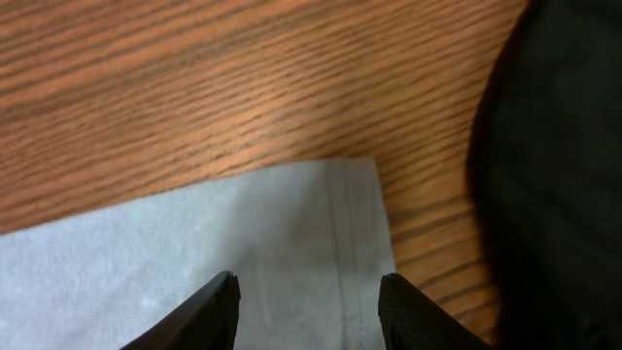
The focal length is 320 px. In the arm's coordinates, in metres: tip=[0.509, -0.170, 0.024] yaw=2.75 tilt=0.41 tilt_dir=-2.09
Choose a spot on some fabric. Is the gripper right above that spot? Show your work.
Fabric: at (282, 224)
Going straight down, the gripper lands at: (304, 263)
Offset right in the image ≈ -0.008 m
Offset up in the image ≈ 0.015 m
Image right, in the arm's axes = (cos(yaw), sin(yaw)) = (cos(2.75), sin(2.75)) = (-0.924, 0.382)
Image up, in the arm's axes = (-sin(yaw), cos(yaw)) = (-0.382, -0.924)
Move = offset right × image right + offset up × image up = -0.008 × (-0.924, 0.382) + 0.015 × (-0.382, -0.924) = (0.002, -0.017) m
Target = tip + move = (0.509, -0.170) + (0.002, -0.017) = (0.511, -0.187) m
Length of the move = √(0.002² + (-0.017)²) = 0.017 m
Lined up (within 0.02 m)? 0.017 < 0.02, so yes
